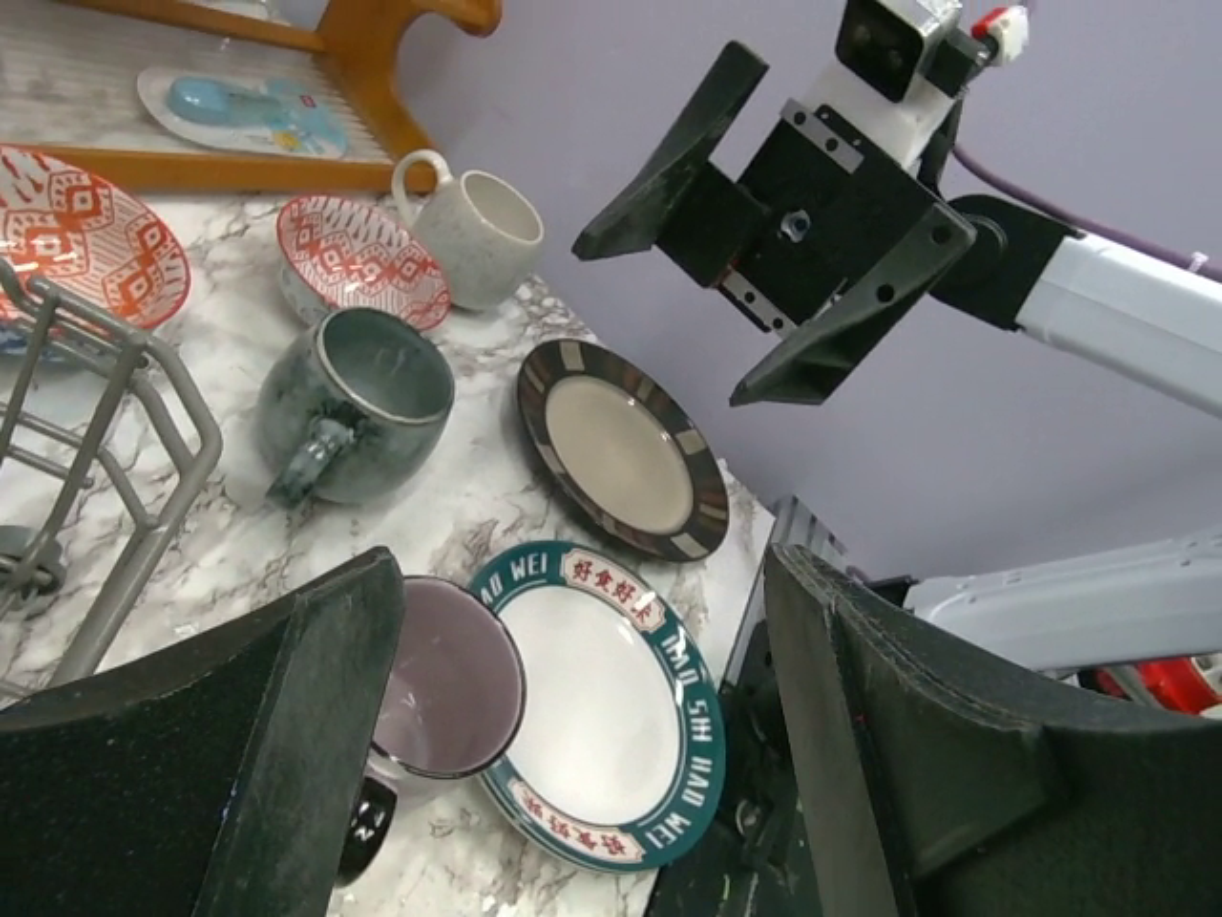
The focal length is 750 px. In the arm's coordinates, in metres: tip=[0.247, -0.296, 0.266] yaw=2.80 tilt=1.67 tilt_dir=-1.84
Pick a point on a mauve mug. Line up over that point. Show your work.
Mauve mug: pixel (455, 688)
Where the gripper would land: (182, 906)
Error right in the image ≈ 0.074 m
Error up in the image ≈ 0.097 m
Image right, in the arm's axes = (cos(yaw), sin(yaw)) = (cos(2.80), sin(2.80)) = (-0.942, 0.335)
Image up, in the arm's axes = (-sin(yaw), cos(yaw)) = (-0.335, -0.942)
Move = error right × image right + error up × image up = 0.074 × (-0.942, 0.335) + 0.097 × (-0.335, -0.942) = (-0.102, -0.067) m
Target = tip + move = (0.247, -0.296) + (-0.102, -0.067) = (0.145, -0.363) m
Distance to move = √((-0.102)² + (-0.067)²) = 0.122 m
Lined up before moving (within 0.02 m)? 0.122 ≥ 0.02, so no
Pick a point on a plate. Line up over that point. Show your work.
Plate: pixel (608, 778)
Where the gripper would land: (182, 906)
Error right in the image ≈ 0.194 m
Error up in the image ≈ 0.099 m
Image right, in the arm's axes = (cos(yaw), sin(yaw)) = (cos(2.80), sin(2.80)) = (-0.942, 0.335)
Image up, in the arm's axes = (-sin(yaw), cos(yaw)) = (-0.335, -0.942)
Move = error right × image right + error up × image up = 0.194 × (-0.942, 0.335) + 0.099 × (-0.335, -0.942) = (-0.216, -0.028) m
Target = tip + move = (0.247, -0.296) + (-0.216, -0.028) = (0.031, -0.324) m
Distance to move = √((-0.216)² + (-0.028)²) = 0.218 m
Lined up before moving (within 0.02 m)? 0.218 ≥ 0.02, so no
